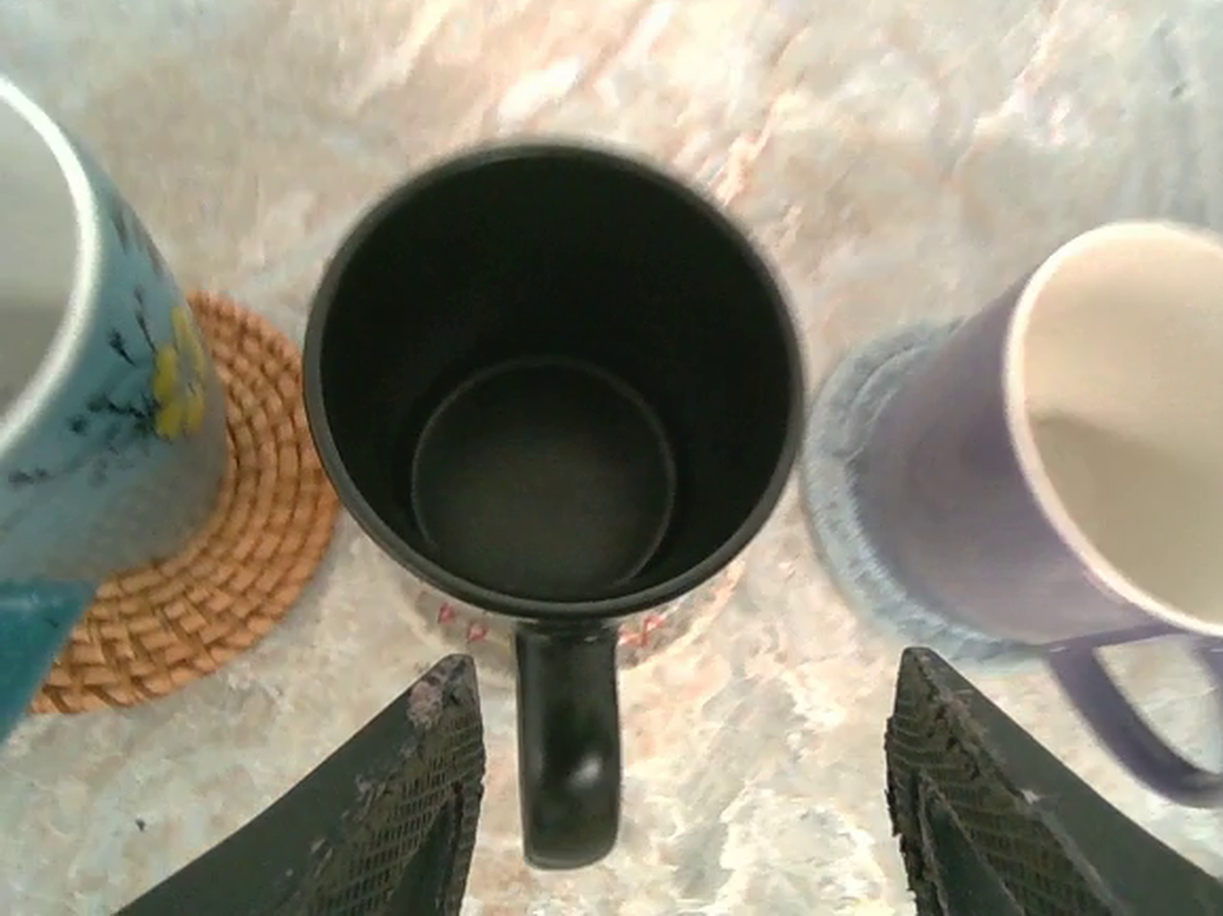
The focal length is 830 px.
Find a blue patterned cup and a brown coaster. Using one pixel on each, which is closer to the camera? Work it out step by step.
Blue patterned cup: pixel (111, 392), depth ≈ 12.0 cm
Brown coaster: pixel (161, 625), depth ≈ 19.6 cm
Depths: 12.0 < 19.6
Closer to the camera: blue patterned cup
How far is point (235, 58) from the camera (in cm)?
25.2
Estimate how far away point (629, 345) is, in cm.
21.5
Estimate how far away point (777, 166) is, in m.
0.278
